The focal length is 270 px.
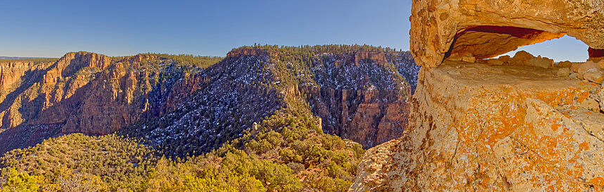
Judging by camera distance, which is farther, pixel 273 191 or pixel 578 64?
pixel 273 191

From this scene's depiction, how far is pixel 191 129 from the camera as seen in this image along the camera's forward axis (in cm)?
7144

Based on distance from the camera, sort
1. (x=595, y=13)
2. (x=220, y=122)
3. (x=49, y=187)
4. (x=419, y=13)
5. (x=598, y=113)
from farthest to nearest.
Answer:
(x=220, y=122) → (x=49, y=187) → (x=419, y=13) → (x=595, y=13) → (x=598, y=113)

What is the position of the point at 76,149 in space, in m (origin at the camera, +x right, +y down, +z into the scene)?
(-49.34, 11.68, 56.17)

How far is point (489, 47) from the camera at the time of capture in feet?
32.2

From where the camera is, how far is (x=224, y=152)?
140 ft

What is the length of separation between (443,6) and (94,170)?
65854 mm

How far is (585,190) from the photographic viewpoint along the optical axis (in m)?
3.81

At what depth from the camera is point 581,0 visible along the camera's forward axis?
5039 millimetres

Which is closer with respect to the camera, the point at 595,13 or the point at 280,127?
the point at 595,13

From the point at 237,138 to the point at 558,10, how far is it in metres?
52.5

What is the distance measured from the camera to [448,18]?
6526mm

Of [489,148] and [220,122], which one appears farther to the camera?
[220,122]

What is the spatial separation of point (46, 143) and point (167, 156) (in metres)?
22.7

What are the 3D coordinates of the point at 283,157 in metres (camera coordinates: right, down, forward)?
(-2.37, 7.50, 32.77)

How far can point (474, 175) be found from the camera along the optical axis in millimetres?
5274

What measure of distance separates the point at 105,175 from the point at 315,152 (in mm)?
46272

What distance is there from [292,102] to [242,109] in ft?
43.8

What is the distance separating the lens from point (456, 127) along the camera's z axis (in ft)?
19.3

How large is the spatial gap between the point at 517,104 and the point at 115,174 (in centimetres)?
6410

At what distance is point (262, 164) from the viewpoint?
83.3 feet

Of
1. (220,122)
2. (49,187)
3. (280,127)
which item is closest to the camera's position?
(49,187)

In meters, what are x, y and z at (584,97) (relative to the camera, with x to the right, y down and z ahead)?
(4.52, 0.02, 4.54)
